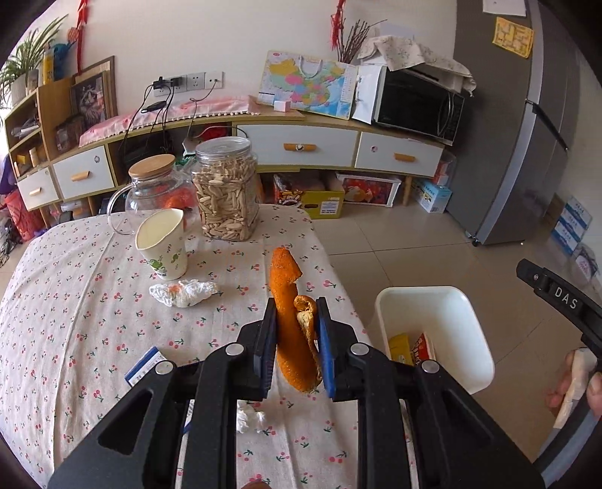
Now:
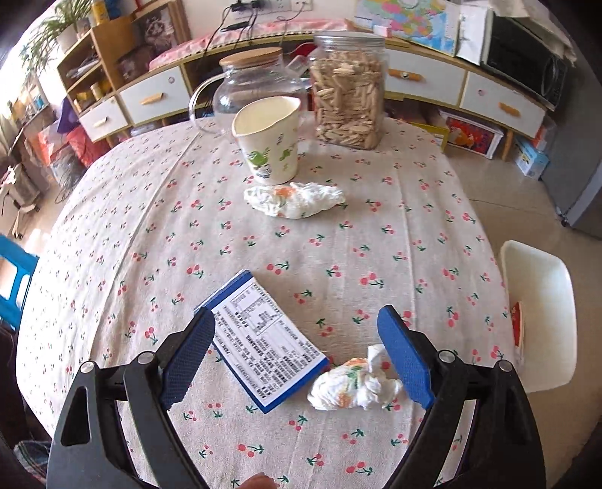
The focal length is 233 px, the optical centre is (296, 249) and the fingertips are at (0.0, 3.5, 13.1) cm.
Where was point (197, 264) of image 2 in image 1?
[123, 343]
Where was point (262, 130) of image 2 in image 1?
[154, 245]
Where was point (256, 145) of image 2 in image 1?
[152, 255]
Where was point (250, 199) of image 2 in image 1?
[153, 294]
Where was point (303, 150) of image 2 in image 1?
[192, 248]
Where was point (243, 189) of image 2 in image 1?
[148, 286]
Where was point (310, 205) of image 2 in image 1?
[192, 297]
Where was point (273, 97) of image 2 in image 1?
[165, 209]
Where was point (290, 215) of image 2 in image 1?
[180, 306]
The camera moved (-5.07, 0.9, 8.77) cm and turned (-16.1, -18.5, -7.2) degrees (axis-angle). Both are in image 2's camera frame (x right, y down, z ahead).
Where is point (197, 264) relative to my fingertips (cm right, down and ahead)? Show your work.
Match in image 1: (123, 343)
Lens distortion: too large to triangulate
Estimated depth: about 20.8 cm
Right of the camera: about -9.5 cm
Down from the camera: about 1.5 cm
Offset = (right, down, depth) - fingertips = (-9.5, 1.5, 20.8) - (0.0, 3.5, 13.1) = (-9.5, -2.0, 7.7) cm
Is that point where the fingertips would close? no
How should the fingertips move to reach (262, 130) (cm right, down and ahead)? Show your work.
Match in image 1: (154, 245)
Lens distortion: too large to triangulate
Estimated depth: about 17.9 cm
Right of the camera: about -2.9 cm
Down from the camera: about -10.1 cm
Offset = (right, down, depth) - fingertips = (-2.9, -10.1, 17.9) - (0.0, 3.5, 13.1) = (-2.9, -13.6, 4.8) cm
Is that point where the fingertips would close? no
